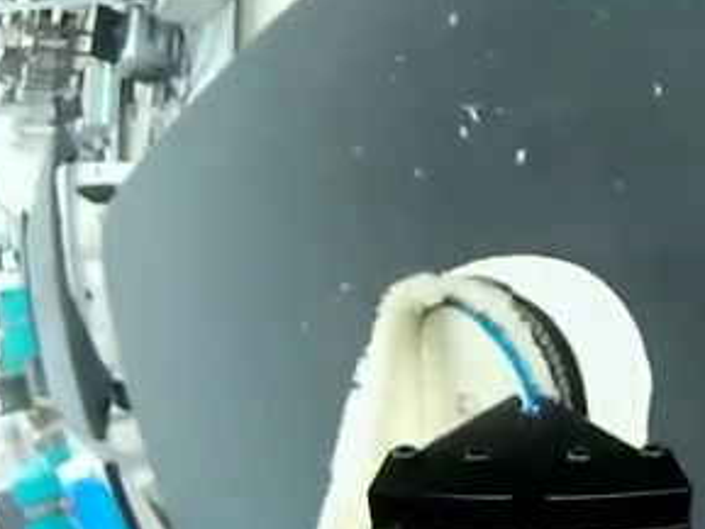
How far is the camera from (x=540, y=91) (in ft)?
0.479

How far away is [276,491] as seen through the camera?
0.313 metres

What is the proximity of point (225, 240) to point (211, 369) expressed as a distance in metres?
0.101

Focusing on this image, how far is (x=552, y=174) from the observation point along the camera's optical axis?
0.147m

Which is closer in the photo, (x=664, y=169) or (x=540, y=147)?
(x=664, y=169)

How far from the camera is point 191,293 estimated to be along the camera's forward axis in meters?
0.364

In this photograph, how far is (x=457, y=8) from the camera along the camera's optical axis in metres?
0.167

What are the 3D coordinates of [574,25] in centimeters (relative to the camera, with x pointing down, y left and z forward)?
(-7.4, -6.4, 13.4)

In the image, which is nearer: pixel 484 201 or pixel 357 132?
pixel 484 201

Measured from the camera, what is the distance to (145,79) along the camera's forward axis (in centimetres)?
212.3

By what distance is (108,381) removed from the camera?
1089 mm

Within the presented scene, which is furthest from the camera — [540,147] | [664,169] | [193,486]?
[193,486]

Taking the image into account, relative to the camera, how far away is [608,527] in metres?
0.072

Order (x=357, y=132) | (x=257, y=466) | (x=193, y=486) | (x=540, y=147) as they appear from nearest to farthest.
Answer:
(x=540, y=147), (x=357, y=132), (x=257, y=466), (x=193, y=486)

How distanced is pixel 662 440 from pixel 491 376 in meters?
0.058

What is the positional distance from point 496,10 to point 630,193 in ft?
0.258

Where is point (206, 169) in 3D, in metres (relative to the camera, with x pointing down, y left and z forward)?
(-0.059, 0.100, 0.329)

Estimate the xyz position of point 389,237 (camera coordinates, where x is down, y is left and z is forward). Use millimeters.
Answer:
(-10, -14, 203)

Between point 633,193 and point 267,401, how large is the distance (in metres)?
0.237

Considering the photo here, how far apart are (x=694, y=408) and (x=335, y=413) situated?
16.7cm

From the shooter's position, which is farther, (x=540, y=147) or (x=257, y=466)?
(x=257, y=466)

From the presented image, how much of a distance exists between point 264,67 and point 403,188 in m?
0.128

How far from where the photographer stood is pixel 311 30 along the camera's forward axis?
234mm
